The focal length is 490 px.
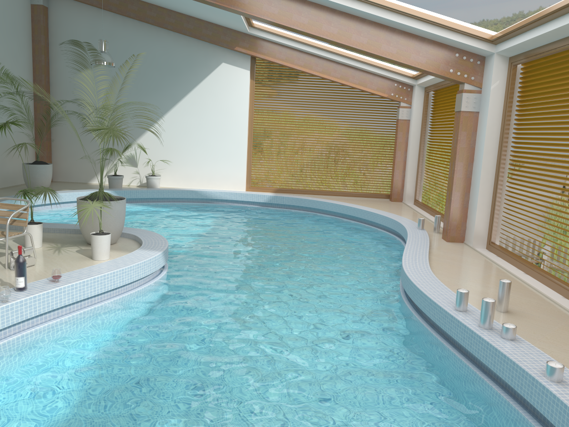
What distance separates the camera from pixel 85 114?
13.5m

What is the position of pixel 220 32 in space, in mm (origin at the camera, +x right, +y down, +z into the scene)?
(-1656, -4668, 12718)

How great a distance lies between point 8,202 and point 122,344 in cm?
694

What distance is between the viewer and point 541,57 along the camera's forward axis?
6.67 metres

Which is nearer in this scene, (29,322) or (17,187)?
(29,322)

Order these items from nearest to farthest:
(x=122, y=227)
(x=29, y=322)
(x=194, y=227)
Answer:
(x=29, y=322) → (x=122, y=227) → (x=194, y=227)

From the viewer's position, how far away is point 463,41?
751 centimetres

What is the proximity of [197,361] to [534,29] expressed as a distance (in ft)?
18.8

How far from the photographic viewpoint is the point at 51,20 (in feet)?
43.0

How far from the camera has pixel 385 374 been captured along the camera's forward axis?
414 centimetres

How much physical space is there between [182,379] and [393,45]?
20.4 feet

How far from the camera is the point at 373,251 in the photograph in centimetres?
855

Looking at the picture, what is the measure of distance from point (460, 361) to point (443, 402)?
0.83m

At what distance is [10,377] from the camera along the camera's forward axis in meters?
3.78

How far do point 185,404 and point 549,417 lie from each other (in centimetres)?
251

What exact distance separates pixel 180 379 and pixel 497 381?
2611mm

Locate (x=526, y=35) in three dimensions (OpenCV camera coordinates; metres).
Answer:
(3.19, -2.35, 6.50)

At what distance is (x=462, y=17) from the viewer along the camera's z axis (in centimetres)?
1678

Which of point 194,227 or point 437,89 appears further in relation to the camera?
point 437,89

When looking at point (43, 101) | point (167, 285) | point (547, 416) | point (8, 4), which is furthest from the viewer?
point (43, 101)

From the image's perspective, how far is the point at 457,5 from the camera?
1687 cm

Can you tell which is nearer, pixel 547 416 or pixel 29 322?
pixel 547 416

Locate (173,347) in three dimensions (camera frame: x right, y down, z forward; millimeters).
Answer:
(-997, 1207, 4431)
